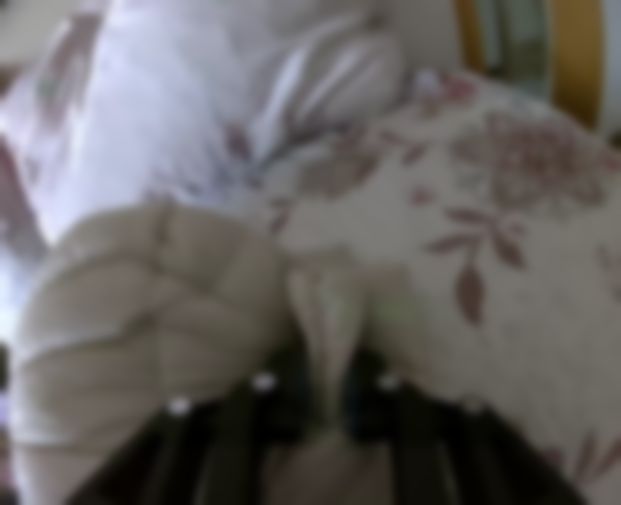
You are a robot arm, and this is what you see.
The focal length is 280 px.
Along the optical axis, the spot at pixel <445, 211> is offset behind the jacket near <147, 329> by 0.064 m.
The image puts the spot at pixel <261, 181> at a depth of 0.274 m.
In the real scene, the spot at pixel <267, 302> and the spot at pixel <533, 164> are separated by 0.230 m, point to point.
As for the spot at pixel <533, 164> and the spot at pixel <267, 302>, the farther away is the spot at pixel <533, 164>.
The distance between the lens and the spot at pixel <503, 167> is 0.172 m.
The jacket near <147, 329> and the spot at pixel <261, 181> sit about 0.202 m from each other.
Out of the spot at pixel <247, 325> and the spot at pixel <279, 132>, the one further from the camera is the spot at pixel <279, 132>.
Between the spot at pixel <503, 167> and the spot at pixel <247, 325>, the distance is 0.215 m.
